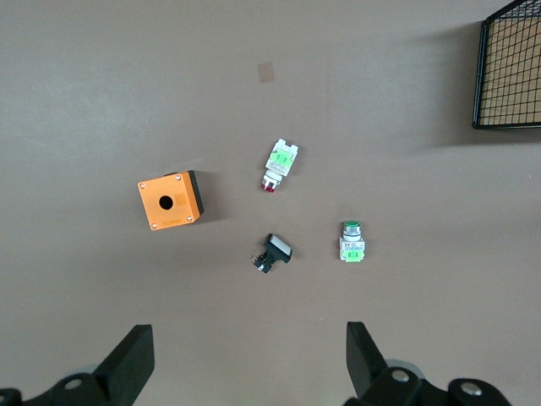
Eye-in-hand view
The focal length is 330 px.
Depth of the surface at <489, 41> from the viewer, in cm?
Its depth is about 48.5 centimeters.

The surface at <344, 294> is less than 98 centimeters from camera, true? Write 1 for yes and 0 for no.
1

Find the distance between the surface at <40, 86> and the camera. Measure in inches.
About 20.8 inches from the camera.

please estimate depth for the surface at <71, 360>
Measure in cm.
Roughly 63.5 centimeters from the viewpoint.

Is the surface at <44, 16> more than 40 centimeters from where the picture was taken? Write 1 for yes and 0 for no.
1

